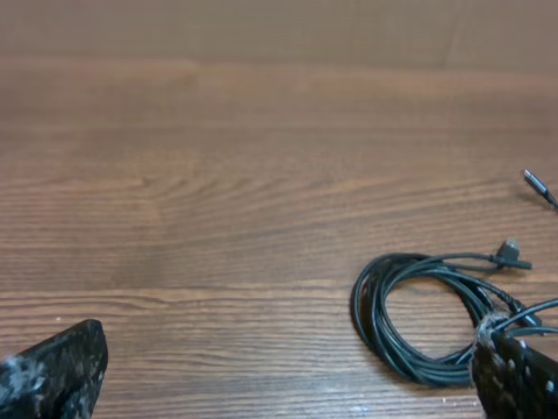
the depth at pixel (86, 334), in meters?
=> It's 0.088 m away.
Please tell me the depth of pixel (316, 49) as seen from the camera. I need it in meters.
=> Around 0.545 m.
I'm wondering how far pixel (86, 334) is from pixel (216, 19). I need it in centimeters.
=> About 51.2 cm apart.
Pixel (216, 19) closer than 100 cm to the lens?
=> Yes
